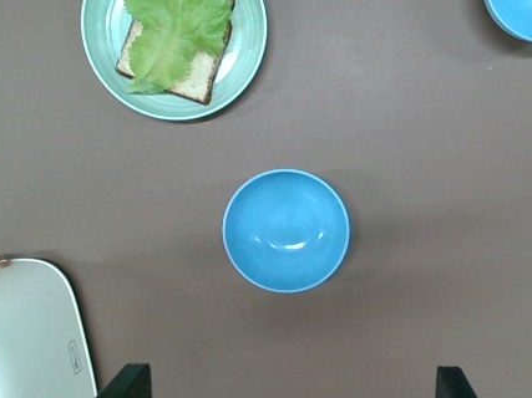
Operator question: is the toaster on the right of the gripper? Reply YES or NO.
NO
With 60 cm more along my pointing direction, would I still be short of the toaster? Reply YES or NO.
NO
